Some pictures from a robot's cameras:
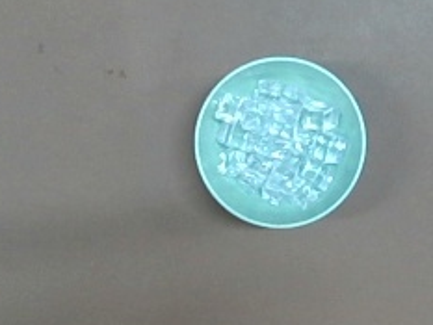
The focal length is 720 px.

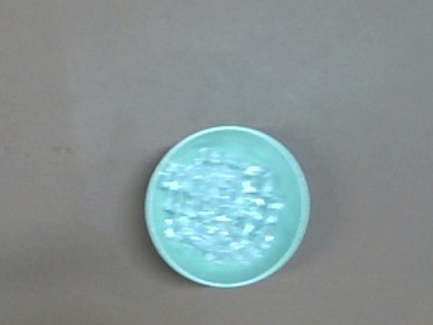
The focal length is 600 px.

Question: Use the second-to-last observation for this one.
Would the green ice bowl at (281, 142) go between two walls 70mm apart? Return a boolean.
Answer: false

